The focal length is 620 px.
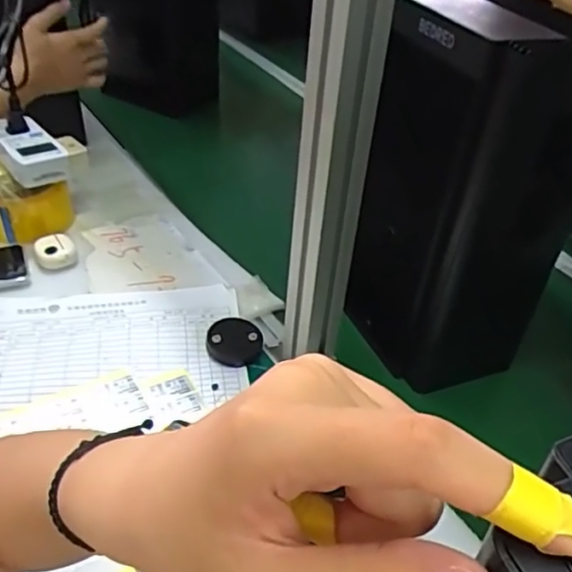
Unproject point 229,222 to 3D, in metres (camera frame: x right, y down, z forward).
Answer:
(-0.127, -0.142, 1.408)

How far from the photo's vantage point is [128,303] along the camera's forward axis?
71.2 centimetres

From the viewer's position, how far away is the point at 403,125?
0.54m

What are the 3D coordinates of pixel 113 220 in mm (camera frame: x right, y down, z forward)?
(-234, -88, 856)

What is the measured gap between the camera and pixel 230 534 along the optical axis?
157 mm

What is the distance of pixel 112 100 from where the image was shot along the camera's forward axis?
49.35 inches

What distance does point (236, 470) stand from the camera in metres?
0.15

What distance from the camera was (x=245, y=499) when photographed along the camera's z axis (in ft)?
0.50

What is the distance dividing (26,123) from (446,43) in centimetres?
52.9

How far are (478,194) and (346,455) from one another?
43.2cm

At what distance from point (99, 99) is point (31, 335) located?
29.31 inches

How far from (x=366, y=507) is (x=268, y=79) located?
4.280ft

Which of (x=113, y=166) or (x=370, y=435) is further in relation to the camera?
(x=113, y=166)

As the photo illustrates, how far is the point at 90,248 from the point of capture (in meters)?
0.81

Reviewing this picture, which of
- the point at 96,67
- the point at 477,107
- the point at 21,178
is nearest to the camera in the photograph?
the point at 477,107

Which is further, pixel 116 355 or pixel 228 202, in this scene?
pixel 228 202

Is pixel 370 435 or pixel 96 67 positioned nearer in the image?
pixel 370 435

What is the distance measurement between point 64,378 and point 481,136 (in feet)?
1.47

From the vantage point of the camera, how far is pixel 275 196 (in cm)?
134.9

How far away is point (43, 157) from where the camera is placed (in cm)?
75.4

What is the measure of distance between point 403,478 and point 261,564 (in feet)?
0.16

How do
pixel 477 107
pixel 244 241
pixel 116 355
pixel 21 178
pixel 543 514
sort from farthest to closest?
pixel 244 241 > pixel 21 178 > pixel 116 355 > pixel 477 107 > pixel 543 514

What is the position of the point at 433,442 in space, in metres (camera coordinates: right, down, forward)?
(0.032, 0.034, 0.130)
